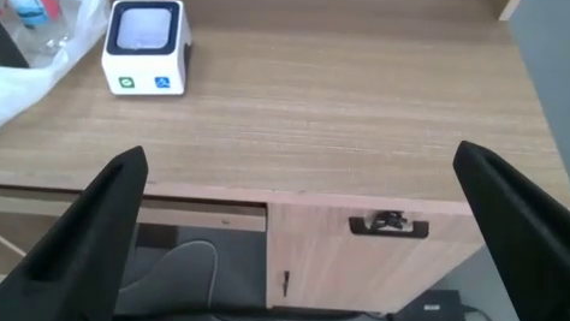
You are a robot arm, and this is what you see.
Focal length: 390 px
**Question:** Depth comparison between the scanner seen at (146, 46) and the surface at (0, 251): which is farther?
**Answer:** The surface at (0, 251)

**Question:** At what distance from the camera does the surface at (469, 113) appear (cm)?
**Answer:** Approx. 52.8 cm

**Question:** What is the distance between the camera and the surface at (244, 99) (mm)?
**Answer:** Approx. 515 mm

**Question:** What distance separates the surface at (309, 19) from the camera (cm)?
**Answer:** Approx. 61.0 cm

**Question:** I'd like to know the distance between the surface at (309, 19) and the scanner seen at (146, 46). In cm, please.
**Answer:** Approx. 25.5 cm

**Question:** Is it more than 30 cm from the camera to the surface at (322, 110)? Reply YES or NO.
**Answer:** YES

